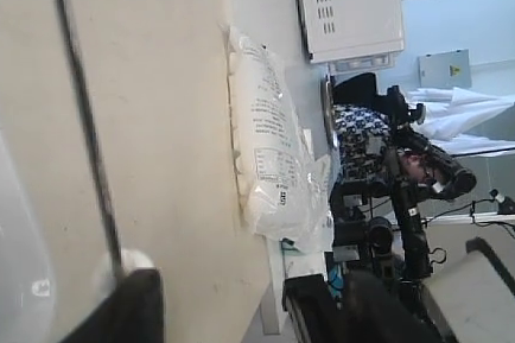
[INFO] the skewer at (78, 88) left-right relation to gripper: left
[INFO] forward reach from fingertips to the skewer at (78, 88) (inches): 10.6
